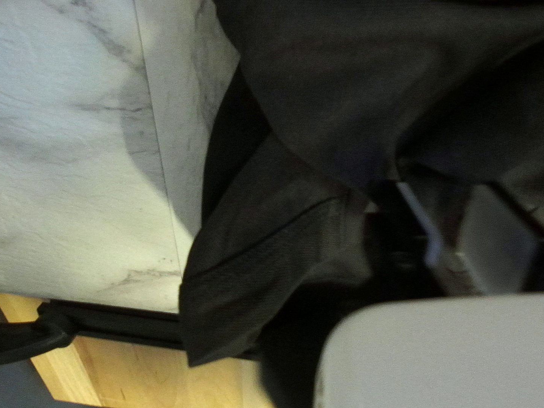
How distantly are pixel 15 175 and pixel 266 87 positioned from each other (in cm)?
16.1

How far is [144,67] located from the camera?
0.168 meters

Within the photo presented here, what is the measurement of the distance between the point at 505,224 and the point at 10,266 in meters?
0.272

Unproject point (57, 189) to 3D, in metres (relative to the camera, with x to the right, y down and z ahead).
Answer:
(-0.112, -0.008, 0.213)

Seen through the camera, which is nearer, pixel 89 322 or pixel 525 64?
pixel 525 64

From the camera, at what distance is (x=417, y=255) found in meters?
0.113

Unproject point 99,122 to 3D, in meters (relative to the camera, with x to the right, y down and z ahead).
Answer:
(-0.078, -0.037, 0.186)

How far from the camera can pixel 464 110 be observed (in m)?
0.133

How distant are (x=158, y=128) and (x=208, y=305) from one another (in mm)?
90

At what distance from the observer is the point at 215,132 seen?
14.5 cm

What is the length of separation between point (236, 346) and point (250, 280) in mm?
24

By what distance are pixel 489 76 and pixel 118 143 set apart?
0.503 ft

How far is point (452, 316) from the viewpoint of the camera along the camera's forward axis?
0.074 m

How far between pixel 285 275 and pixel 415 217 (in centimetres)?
4.9

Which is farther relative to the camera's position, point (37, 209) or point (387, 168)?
point (37, 209)

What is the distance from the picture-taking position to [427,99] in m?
0.124

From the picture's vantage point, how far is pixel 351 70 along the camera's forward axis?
0.115m

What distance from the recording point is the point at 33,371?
0.367 metres

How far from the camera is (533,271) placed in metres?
0.117

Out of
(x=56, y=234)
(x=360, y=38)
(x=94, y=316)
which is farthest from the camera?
(x=94, y=316)

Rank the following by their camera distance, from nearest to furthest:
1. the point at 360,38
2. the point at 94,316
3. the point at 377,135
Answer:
the point at 360,38
the point at 377,135
the point at 94,316

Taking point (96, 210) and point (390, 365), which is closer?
point (390, 365)

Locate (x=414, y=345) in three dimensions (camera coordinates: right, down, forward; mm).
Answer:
(24, 24, 69)
